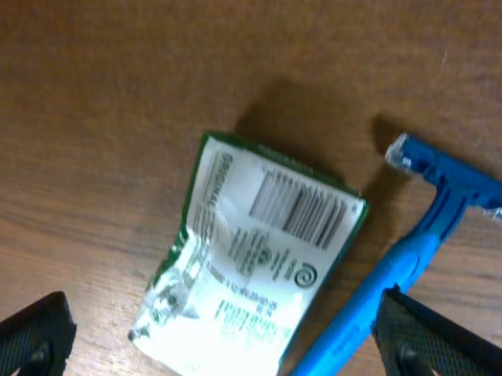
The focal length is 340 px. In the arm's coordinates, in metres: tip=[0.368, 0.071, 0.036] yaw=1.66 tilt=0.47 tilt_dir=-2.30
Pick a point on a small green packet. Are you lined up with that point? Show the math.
Small green packet: at (273, 217)
Where the gripper would land: (235, 292)
Offset right in the image ≈ 0.010 m
Offset up in the image ≈ 0.024 m
Image right, in the arm's axes = (cos(yaw), sin(yaw)) = (cos(1.66), sin(1.66)) = (-0.089, 0.996)
Image up, in the arm's axes = (-sin(yaw), cos(yaw)) = (-0.996, -0.089)
Move = offset right * image right + offset up * image up = 0.010 * (-0.089, 0.996) + 0.024 * (-0.996, -0.089) = (-0.025, 0.008) m
New position = tip + move = (0.368, 0.071) + (-0.025, 0.008) = (0.343, 0.079) m
Length of the move = sqrt((-0.025)^2 + 0.008^2) = 0.026 m
Lined up (within 0.02 m)? 0.026 >= 0.02, so no
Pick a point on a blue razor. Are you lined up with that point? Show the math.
Blue razor: at (469, 188)
Where the gripper would land: (235, 292)
Offset right in the image ≈ 0.065 m
Offset up in the image ≈ 0.033 m
Image right, in the arm's axes = (cos(yaw), sin(yaw)) = (cos(1.66), sin(1.66)) = (-0.089, 0.996)
Image up, in the arm's axes = (-sin(yaw), cos(yaw)) = (-0.996, -0.089)
Move = offset right * image right + offset up * image up = 0.065 * (-0.089, 0.996) + 0.033 * (-0.996, -0.089) = (-0.039, 0.062) m
New position = tip + move = (0.368, 0.071) + (-0.039, 0.062) = (0.329, 0.133) m
Length of the move = sqrt((-0.039)^2 + 0.062^2) = 0.073 m
Lined up (within 0.02 m)? 0.073 >= 0.02, so no
